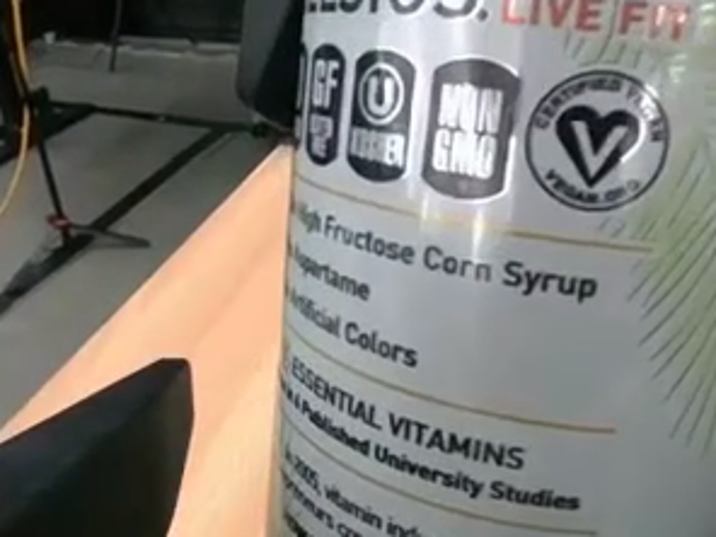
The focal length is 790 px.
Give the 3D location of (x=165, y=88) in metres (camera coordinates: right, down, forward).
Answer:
(-0.812, -0.762, 3.293)

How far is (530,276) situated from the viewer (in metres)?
0.067

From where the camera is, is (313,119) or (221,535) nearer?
(313,119)

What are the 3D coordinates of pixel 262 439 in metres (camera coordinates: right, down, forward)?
(-0.034, 0.061, 0.282)

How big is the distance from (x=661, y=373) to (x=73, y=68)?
12.490ft

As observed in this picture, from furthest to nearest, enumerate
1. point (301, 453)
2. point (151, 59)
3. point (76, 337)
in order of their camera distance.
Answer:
point (151, 59) → point (76, 337) → point (301, 453)

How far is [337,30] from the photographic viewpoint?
7.2cm

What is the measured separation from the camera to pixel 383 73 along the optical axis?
2.69 inches

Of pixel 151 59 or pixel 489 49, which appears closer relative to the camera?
pixel 489 49

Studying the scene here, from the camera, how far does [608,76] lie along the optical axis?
6.1 centimetres

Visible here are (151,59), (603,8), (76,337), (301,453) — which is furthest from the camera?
(151,59)

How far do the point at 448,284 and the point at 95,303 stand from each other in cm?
210.5

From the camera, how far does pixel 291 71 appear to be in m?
0.086

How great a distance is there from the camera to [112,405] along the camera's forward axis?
3.54 inches

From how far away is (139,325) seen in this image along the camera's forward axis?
1.097 ft

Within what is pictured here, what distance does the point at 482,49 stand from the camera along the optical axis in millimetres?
63

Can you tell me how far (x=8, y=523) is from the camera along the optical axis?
0.213ft

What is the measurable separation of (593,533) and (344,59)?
0.163ft

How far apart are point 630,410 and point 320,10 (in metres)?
0.047

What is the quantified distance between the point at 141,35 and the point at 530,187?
361.2 centimetres

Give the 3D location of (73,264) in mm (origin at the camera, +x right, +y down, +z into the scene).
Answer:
(-802, -11, 2211)

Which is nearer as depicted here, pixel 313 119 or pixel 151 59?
pixel 313 119
